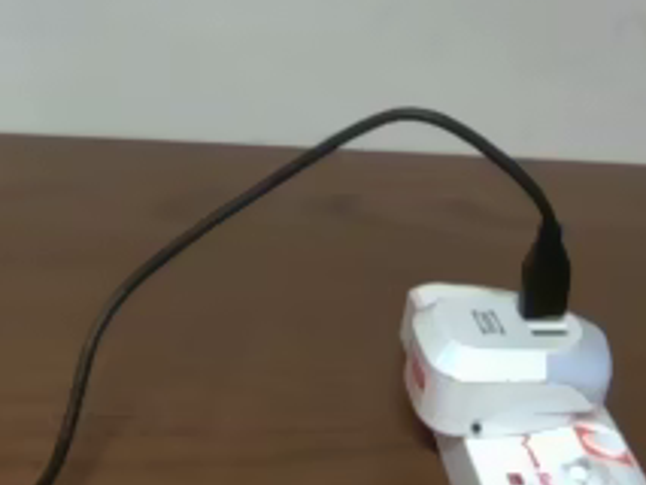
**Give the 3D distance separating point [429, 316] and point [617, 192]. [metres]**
0.298 metres

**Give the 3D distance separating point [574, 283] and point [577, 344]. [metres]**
0.164 metres

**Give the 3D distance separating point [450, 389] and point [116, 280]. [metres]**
0.193 metres

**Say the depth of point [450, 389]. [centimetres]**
34.2 centimetres

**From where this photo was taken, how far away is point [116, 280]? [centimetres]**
46.8 centimetres

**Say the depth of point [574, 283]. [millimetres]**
508 millimetres

